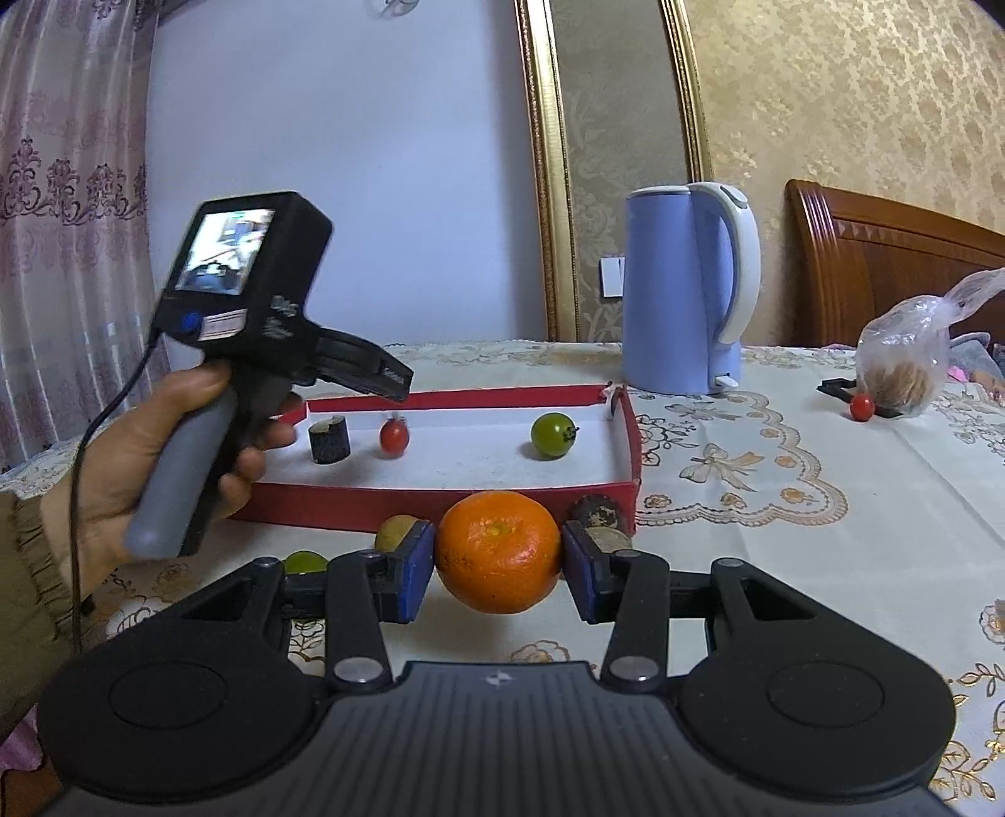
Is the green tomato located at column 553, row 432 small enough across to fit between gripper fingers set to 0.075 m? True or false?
true
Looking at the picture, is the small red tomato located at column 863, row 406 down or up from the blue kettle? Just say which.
down
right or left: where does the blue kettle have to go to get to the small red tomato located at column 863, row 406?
right
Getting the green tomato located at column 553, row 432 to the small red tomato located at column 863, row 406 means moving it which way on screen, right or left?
right
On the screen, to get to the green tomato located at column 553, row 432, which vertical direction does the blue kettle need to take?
down
